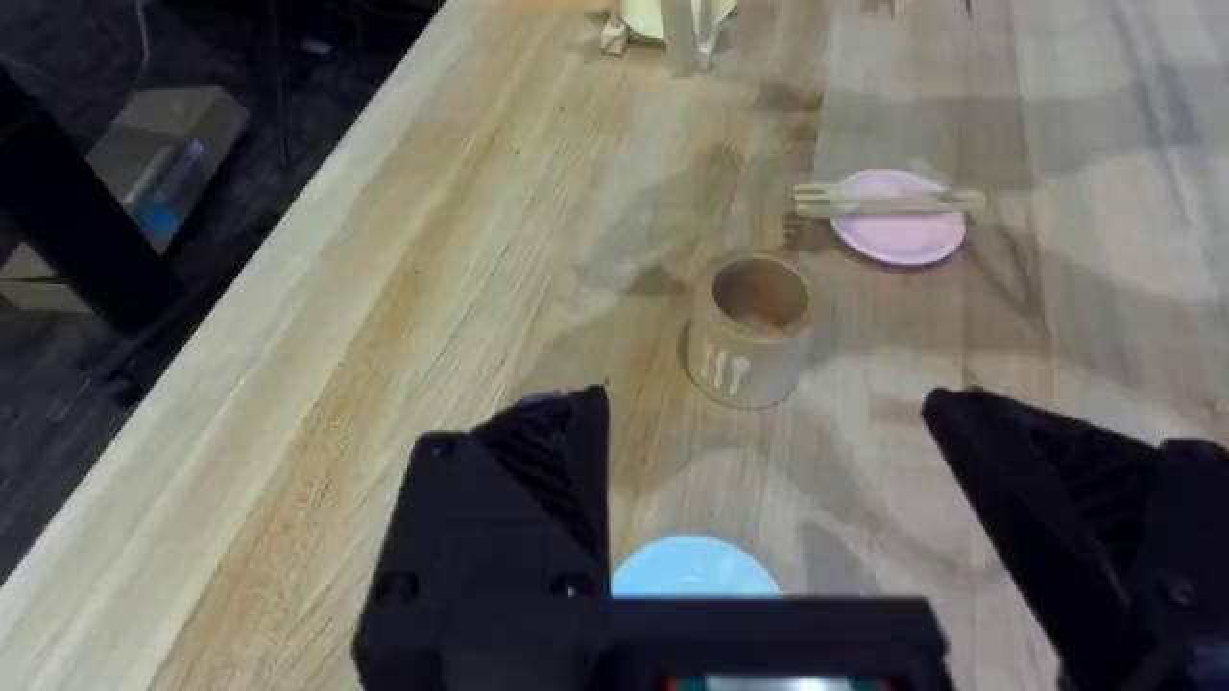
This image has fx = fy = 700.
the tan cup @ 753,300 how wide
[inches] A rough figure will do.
2
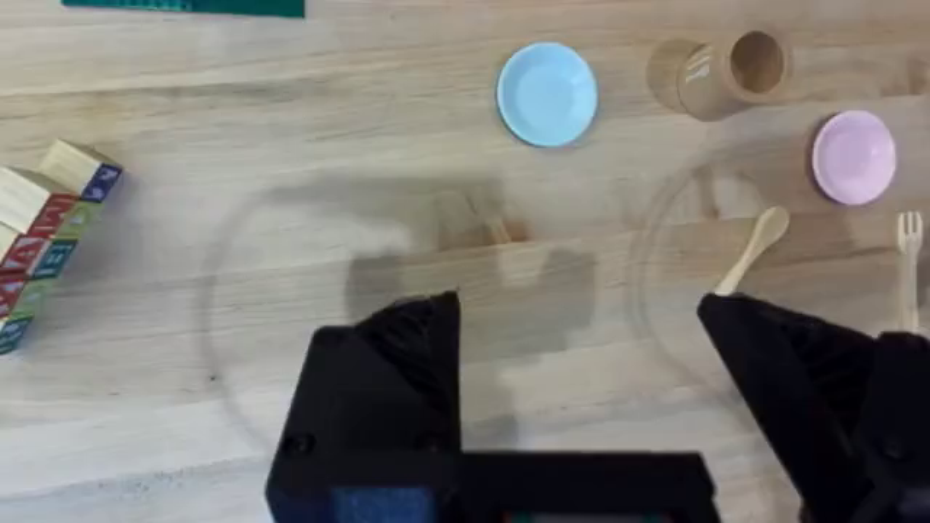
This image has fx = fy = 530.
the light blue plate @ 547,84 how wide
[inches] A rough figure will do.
3
